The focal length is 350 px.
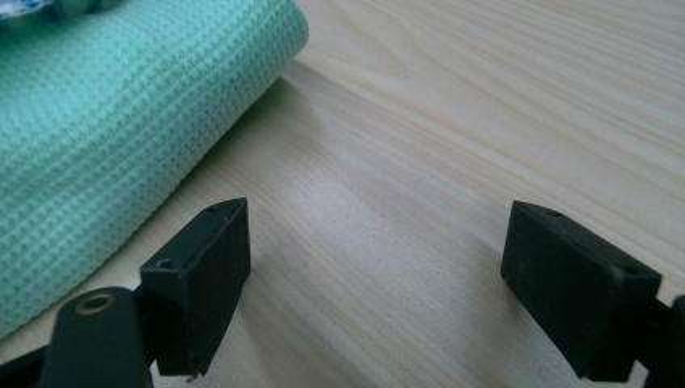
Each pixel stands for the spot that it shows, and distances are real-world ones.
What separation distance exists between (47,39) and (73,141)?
39 mm

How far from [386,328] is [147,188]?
8.3cm

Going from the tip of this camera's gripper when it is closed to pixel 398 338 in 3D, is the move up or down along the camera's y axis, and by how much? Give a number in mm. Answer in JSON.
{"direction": "down", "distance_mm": 33}

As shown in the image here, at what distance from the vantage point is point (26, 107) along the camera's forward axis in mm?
96

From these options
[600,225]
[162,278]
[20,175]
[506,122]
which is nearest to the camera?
[162,278]

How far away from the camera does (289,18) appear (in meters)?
0.119

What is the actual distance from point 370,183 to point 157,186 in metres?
0.069

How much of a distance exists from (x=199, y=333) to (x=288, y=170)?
70 mm

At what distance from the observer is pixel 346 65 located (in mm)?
148

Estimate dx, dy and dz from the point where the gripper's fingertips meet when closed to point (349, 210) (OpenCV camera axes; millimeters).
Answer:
(-6, -1, 2)

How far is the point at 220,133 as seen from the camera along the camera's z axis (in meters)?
0.121

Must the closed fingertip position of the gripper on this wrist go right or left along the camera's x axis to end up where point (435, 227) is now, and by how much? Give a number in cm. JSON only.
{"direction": "right", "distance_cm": 2.1}

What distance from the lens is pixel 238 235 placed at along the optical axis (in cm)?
7.8

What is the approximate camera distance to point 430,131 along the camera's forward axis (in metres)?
0.131

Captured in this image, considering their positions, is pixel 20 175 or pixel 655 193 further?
pixel 655 193

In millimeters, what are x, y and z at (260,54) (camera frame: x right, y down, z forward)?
(-27, -46, 116)

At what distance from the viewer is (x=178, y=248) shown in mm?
63

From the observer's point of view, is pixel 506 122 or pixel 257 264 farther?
pixel 506 122

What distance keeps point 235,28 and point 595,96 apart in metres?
0.139

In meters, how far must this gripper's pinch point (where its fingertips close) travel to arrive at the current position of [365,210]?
0.003

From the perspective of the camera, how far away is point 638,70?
14.7cm

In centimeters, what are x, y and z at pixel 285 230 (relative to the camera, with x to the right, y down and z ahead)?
(-1.8, 1.2, 11.2)

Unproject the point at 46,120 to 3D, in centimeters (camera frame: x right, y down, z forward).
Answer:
(-8.0, -2.0, 9.4)

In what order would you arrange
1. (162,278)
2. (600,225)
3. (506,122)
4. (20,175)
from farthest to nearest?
(506,122) > (600,225) > (20,175) > (162,278)

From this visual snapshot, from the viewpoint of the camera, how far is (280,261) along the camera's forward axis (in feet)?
0.350

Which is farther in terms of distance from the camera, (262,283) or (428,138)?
(428,138)

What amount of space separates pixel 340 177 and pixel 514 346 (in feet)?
0.236
